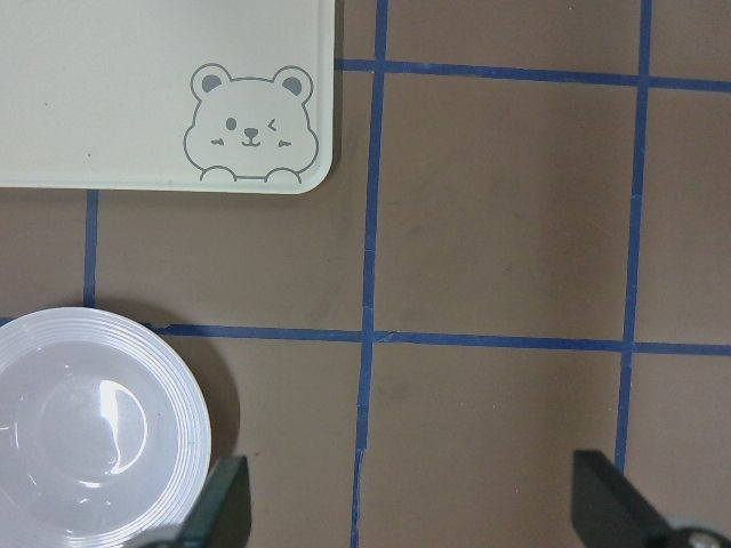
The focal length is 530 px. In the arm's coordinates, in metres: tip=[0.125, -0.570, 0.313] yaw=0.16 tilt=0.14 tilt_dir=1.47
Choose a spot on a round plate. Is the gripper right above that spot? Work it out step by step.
Round plate: pixel (105, 428)
Where the gripper would land: (370, 346)
Gap right in the picture ≈ -0.235 m
Gap up in the picture ≈ -0.066 m
Picture right, in the arm's axes = (cos(yaw), sin(yaw)) = (cos(0.16), sin(0.16)) = (0.987, 0.159)
Picture up, in the arm's axes = (-sin(yaw), cos(yaw)) = (-0.159, 0.987)
Move = gap right × picture right + gap up × picture up = -0.235 × (0.987, 0.159) + (-0.066) × (-0.159, 0.987) = (-0.221, -0.103) m
Target = tip + move = (0.125, -0.570) + (-0.221, -0.103) = (-0.096, -0.673) m
Length of the move = √((-0.221)² + (-0.103)²) = 0.244 m
Lined up (within 0.02 m)? 0.244 ≥ 0.02, so no
